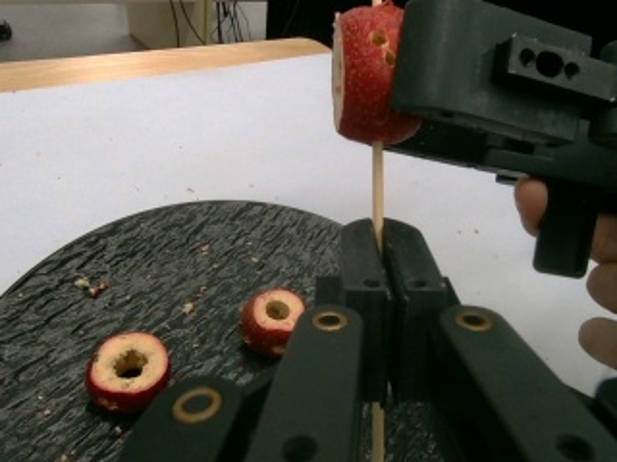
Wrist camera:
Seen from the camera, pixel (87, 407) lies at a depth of 163 mm.
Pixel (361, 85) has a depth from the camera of 88 mm.
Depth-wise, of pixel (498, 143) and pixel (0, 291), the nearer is pixel (498, 143).
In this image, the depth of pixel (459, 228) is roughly 311 mm.
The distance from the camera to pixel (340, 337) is 67 mm.
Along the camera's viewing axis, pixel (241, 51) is 513 mm out.
